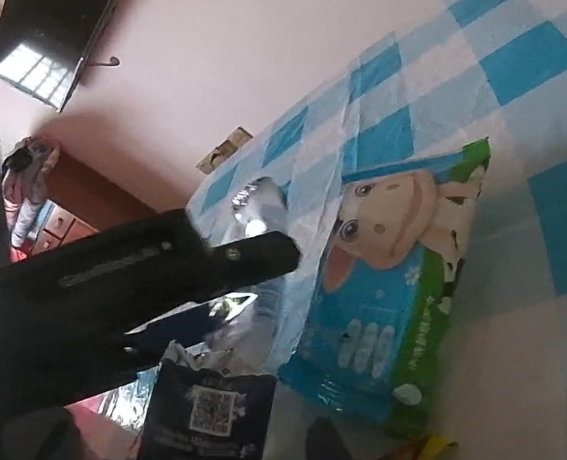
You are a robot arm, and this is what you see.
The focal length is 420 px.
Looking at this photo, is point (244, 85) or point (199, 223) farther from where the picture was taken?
Point (244, 85).

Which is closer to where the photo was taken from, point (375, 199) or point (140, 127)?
Point (375, 199).

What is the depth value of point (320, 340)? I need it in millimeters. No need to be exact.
Around 157 millimetres.

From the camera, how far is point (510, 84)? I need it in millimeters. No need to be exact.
Around 194 millimetres.

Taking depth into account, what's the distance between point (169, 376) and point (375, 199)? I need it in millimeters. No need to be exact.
Around 105 millimetres.

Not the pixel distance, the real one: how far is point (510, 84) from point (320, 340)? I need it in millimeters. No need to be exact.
Around 169 millimetres.

